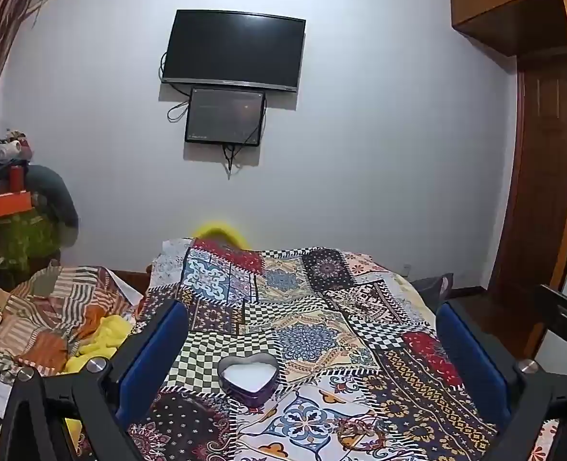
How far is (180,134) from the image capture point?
57.78 inches

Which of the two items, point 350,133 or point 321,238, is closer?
point 350,133

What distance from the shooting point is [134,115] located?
1396 millimetres

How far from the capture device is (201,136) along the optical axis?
4.667ft

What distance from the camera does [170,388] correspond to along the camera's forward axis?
400 mm

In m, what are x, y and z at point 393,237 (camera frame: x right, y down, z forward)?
(0.703, 0.048, 1.812)

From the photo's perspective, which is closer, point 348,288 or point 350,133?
point 348,288

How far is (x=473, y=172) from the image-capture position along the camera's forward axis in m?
1.78

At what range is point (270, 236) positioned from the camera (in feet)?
5.54

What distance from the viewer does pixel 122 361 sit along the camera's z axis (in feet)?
0.25

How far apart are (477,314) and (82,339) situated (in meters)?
2.33

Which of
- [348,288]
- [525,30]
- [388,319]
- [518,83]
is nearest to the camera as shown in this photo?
[388,319]

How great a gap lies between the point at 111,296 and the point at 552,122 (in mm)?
2677

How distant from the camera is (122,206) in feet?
4.96

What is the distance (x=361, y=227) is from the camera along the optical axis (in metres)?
1.76

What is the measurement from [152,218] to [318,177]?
96.8 centimetres

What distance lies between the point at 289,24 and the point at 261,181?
2.953 feet

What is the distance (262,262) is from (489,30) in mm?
2122

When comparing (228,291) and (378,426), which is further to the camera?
(228,291)

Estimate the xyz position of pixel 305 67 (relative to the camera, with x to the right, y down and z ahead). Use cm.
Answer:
(10.4, -90.2, 146.3)

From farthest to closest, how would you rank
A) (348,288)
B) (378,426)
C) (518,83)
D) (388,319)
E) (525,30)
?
(518,83), (525,30), (348,288), (388,319), (378,426)

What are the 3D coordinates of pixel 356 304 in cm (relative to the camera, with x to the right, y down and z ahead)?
(19.8, 20.6, 77.8)

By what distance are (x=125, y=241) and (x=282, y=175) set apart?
99.6cm
